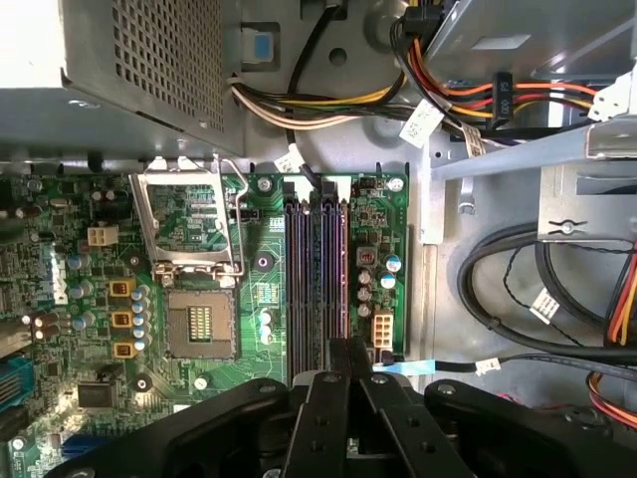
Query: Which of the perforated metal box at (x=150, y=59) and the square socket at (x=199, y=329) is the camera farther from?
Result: the square socket
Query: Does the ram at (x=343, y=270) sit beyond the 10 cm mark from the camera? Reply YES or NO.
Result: YES
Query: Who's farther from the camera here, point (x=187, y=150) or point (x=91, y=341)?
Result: point (x=91, y=341)
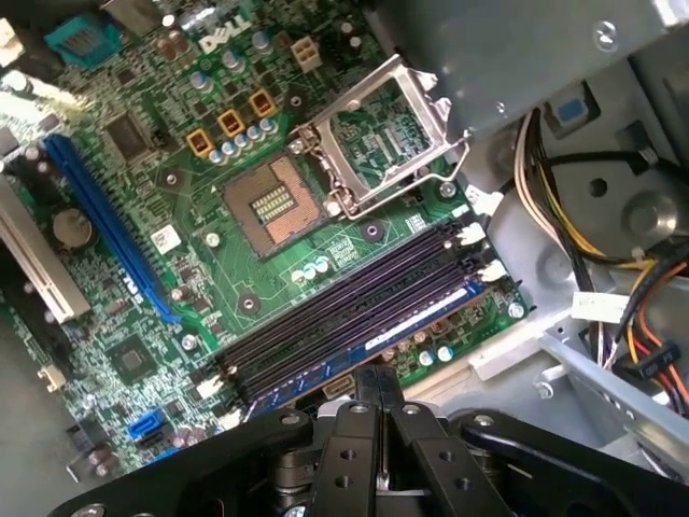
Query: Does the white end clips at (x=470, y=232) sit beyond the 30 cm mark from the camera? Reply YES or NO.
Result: NO
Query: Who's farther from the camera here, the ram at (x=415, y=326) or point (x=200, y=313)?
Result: point (x=200, y=313)
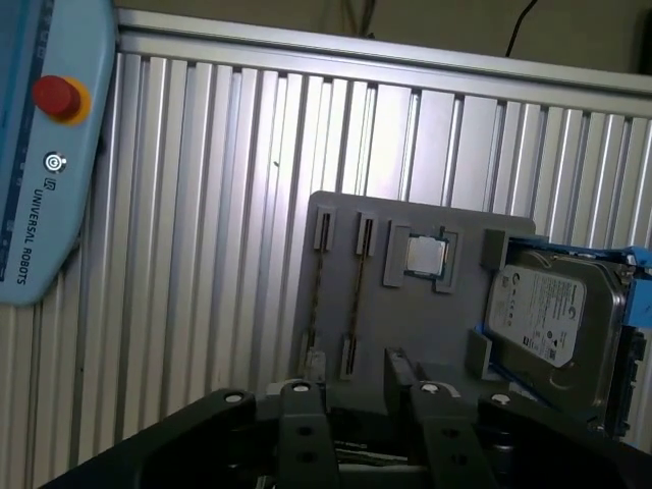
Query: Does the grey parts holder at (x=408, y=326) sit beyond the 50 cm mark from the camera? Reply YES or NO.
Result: NO
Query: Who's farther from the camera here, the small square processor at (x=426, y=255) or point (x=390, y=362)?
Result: the small square processor at (x=426, y=255)
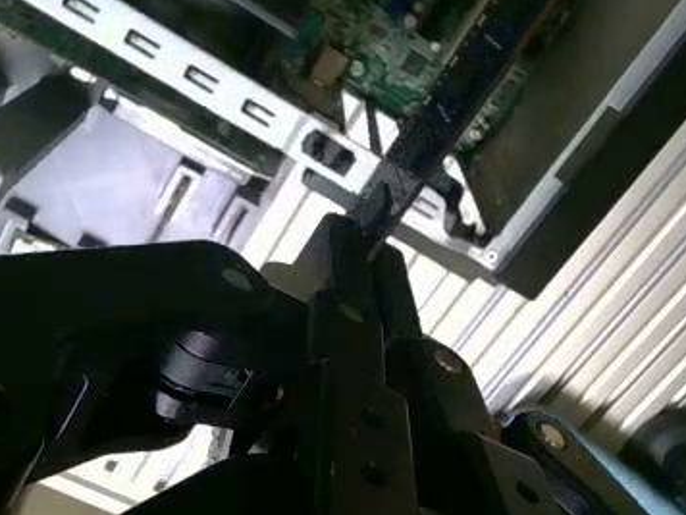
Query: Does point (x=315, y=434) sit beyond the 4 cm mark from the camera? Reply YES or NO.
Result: YES
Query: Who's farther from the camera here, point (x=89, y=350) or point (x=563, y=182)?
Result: point (x=563, y=182)
